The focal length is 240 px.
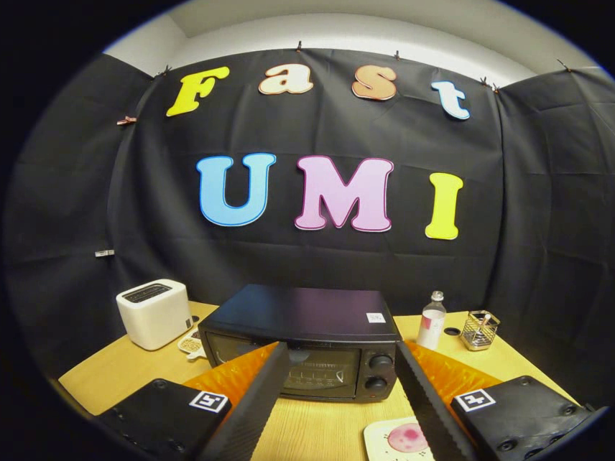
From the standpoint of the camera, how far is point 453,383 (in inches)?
2.56

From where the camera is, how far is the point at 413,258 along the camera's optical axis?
864mm

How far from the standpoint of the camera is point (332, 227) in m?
0.87

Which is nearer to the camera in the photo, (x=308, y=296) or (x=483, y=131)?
(x=308, y=296)

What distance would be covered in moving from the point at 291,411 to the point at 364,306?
286mm

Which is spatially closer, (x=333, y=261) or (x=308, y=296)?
(x=308, y=296)

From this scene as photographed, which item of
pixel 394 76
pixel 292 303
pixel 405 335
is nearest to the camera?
pixel 292 303

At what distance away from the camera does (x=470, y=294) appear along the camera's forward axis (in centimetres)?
87.3

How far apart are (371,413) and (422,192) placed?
868 millimetres

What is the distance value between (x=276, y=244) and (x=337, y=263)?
0.791 feet

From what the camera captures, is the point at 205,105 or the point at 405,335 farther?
the point at 205,105

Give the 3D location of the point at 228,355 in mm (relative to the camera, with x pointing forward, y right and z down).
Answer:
(324, -142, 232)

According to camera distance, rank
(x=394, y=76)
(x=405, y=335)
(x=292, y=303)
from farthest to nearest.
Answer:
(x=394, y=76)
(x=405, y=335)
(x=292, y=303)

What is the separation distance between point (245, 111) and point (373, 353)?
3.322ft

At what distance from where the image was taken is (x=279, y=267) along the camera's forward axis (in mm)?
881

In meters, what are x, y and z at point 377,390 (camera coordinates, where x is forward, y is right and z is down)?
(0.285, 0.104, 0.298)

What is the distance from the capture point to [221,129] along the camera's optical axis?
0.84 metres

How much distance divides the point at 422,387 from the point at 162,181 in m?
1.07

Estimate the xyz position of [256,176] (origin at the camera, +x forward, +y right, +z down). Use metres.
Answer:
(0.857, -0.195, -0.235)

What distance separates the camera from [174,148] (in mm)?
841

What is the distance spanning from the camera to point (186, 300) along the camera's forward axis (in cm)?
57.4

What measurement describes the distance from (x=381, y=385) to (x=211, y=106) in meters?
1.19

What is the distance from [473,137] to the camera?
2.716 ft
